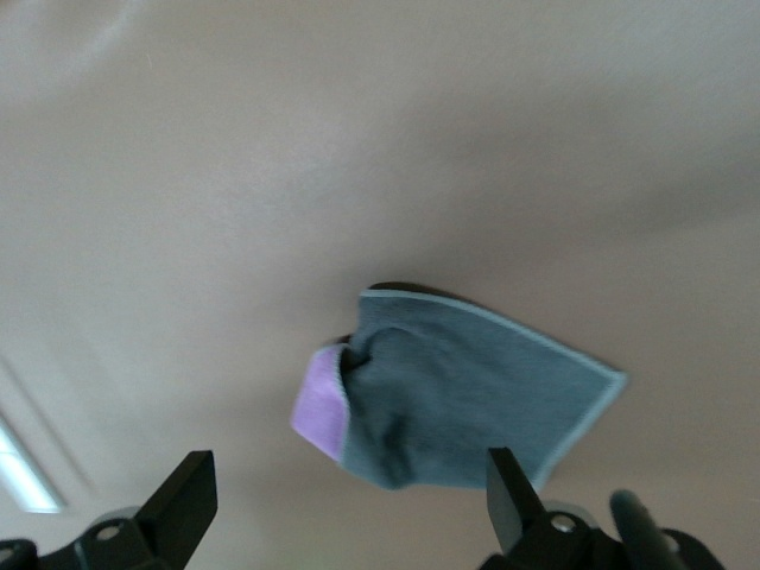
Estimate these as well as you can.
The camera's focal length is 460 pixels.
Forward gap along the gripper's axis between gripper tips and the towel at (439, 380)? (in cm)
approximately 17.5 cm
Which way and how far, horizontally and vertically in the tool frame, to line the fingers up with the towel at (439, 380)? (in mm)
right 55 mm / down 30 mm
